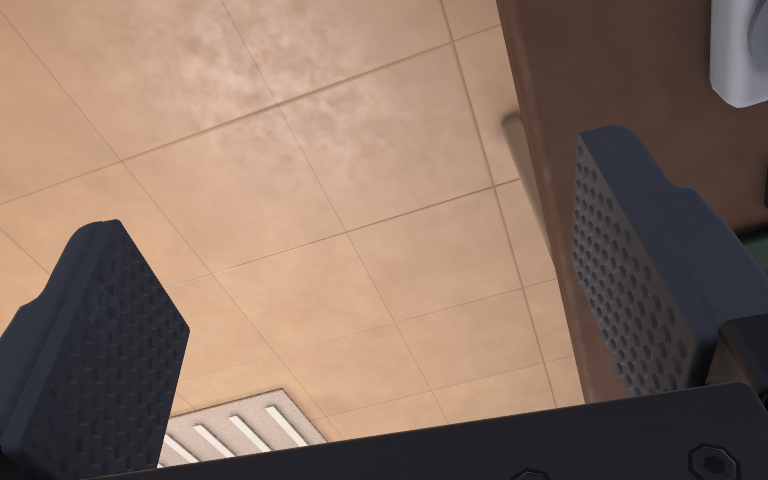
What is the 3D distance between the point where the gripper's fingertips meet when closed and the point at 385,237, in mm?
1511

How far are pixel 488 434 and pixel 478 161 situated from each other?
1.46 m

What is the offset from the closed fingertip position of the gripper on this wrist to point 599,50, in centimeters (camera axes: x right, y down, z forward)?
(16.4, -14.0, 30.0)

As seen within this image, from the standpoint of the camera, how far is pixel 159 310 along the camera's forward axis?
132mm

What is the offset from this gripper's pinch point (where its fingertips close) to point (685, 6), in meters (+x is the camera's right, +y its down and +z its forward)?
(0.218, -0.165, 0.282)

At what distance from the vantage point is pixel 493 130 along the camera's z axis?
142.9cm

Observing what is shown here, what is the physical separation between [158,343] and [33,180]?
1563mm

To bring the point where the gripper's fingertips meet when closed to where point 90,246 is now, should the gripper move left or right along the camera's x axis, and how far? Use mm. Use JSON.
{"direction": "left", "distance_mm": 53}

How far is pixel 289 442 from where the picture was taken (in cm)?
232.7

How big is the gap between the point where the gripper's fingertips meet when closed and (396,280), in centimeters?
163.4

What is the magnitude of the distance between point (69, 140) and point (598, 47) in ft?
4.31

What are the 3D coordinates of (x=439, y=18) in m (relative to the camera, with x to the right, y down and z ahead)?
(0.117, -0.469, 1.237)

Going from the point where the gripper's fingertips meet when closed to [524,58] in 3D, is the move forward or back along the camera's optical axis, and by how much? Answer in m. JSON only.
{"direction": "forward", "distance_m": 0.302}

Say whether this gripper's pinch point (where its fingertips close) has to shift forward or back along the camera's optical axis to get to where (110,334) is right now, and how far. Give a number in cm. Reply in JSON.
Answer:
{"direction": "back", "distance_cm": 2.0}

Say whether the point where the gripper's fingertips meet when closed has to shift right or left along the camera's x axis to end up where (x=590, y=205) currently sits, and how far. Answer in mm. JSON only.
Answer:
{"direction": "right", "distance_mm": 46}

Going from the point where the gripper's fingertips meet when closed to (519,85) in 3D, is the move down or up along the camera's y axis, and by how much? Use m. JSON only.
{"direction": "up", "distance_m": 0.121}

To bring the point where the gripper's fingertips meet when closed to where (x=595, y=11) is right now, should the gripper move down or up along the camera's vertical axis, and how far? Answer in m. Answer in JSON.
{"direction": "up", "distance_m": 0.161}

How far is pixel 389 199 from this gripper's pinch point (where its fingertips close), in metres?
1.43

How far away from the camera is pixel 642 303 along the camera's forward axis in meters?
0.10

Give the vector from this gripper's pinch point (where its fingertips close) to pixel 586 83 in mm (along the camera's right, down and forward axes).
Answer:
(161, -121, 318)
